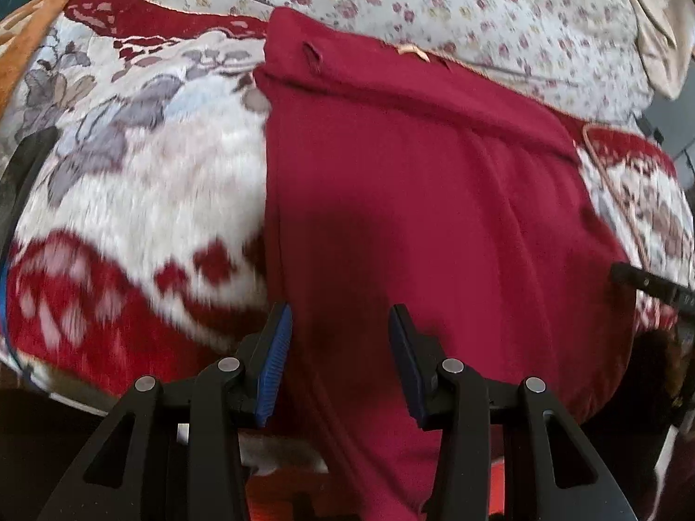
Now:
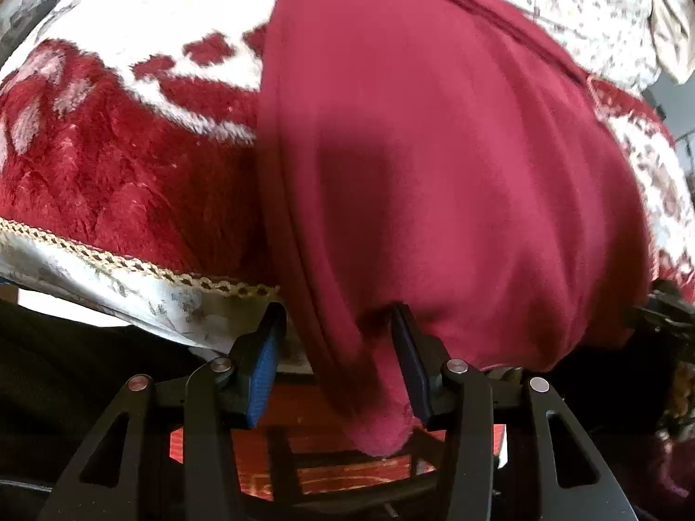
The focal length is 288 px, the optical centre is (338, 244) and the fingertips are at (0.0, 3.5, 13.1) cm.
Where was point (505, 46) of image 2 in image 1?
[490, 155]
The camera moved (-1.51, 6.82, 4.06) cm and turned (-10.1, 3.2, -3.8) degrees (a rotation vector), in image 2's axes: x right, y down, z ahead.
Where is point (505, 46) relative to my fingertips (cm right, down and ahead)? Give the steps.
In image 1: (490, 155)
Lens distortion: too large to triangulate
Depth by eye ~ 15.8 cm
Right of the camera ~ 13.2 cm
Down from the camera ~ -15.6 cm
From the fingertips = (right, down, depth) - fingertips = (13.2, -15.6, 15.8) - (0.0, 3.5, 13.1) = (13.2, -19.1, 2.7) cm
Is that point where the fingertips would close? no
